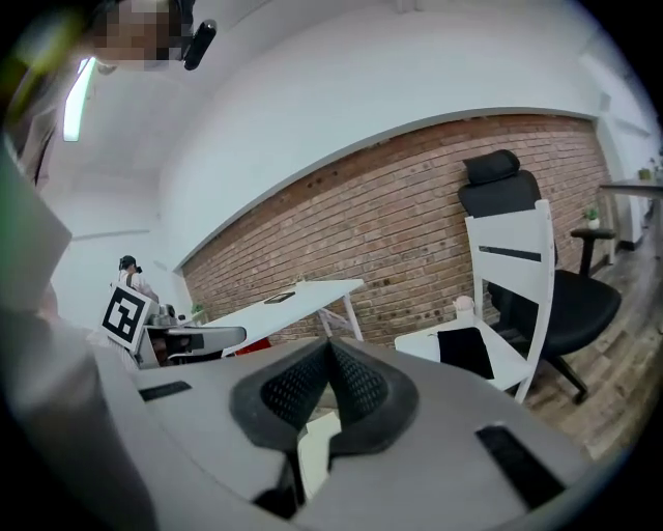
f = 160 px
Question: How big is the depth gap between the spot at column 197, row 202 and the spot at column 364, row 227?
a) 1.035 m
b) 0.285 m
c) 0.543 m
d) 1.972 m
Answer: b

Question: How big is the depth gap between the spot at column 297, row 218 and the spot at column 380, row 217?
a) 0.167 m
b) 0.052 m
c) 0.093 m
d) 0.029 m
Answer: a

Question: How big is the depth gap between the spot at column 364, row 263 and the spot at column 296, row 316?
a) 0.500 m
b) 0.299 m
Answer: a

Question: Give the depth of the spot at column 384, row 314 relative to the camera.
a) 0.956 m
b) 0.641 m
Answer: a

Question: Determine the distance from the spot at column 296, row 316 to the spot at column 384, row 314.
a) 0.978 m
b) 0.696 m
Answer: b

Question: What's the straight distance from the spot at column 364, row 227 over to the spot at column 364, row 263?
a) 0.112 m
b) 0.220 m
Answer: b

